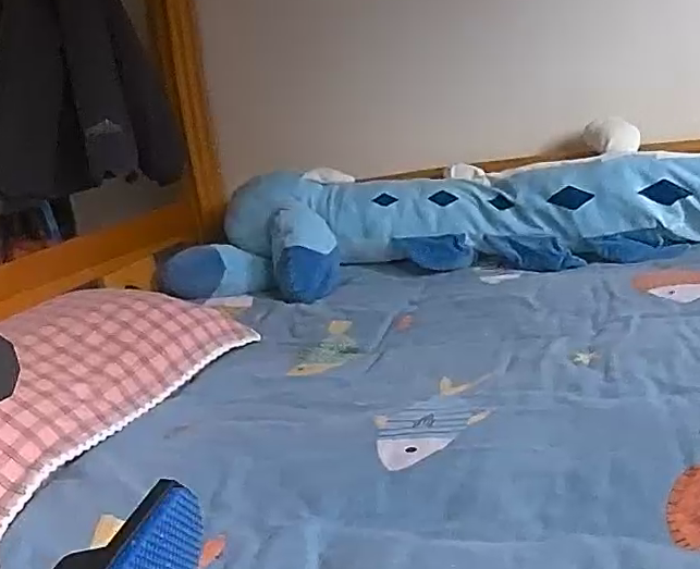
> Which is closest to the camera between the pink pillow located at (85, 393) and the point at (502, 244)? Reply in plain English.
The pink pillow located at (85, 393) is nearer the lens.
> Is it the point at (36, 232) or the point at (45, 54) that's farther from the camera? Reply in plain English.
The point at (36, 232) is the farther one.
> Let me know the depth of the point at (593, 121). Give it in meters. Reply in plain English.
The point at (593, 121) sits about 1.28 meters away.
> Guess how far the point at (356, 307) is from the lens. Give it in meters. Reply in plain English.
Around 1.16 meters.
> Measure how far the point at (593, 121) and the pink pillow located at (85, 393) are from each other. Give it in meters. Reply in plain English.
They're about 1.08 meters apart.
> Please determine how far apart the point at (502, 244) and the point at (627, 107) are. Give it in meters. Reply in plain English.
I get 0.41 meters.
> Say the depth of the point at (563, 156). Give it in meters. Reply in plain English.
It's 1.33 meters away.
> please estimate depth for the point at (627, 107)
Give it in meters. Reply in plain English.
Looks like 1.25 meters.
